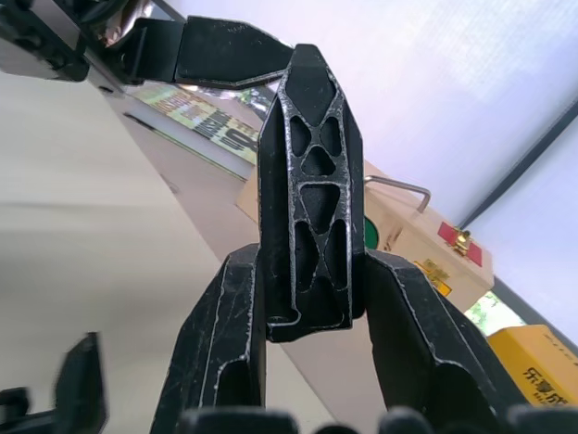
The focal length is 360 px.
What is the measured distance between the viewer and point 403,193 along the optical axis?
47.8 centimetres

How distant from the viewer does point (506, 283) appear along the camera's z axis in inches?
27.02

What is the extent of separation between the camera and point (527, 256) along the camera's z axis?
0.674 metres

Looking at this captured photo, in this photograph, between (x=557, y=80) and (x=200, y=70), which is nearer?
(x=200, y=70)

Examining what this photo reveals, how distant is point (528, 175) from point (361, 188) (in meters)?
0.749

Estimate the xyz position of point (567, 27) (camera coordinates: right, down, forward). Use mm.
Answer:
(523, -356, 681)

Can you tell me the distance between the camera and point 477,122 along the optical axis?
756 mm

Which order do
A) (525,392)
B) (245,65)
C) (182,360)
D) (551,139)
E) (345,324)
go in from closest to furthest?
(182,360) < (345,324) < (245,65) < (525,392) < (551,139)

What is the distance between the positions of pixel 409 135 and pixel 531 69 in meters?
0.256

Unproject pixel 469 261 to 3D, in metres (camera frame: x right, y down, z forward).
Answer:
(0.196, 0.048, 0.393)

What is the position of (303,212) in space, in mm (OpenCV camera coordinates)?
(4, -1, 91)

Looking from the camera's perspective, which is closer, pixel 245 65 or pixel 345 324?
pixel 345 324

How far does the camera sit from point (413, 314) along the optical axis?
6.7 centimetres

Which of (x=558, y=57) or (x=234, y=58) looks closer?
(x=234, y=58)

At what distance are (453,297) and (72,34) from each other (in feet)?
1.294

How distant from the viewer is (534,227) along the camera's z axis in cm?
67.7

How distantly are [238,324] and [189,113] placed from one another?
0.581 m

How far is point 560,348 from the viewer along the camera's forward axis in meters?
0.455

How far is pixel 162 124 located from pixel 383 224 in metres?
0.359

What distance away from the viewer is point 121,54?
14.0 cm

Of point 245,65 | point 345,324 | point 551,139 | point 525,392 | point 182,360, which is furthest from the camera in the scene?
point 551,139

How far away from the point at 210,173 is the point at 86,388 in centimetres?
44.1

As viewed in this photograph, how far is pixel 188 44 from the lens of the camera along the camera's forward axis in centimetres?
14.2
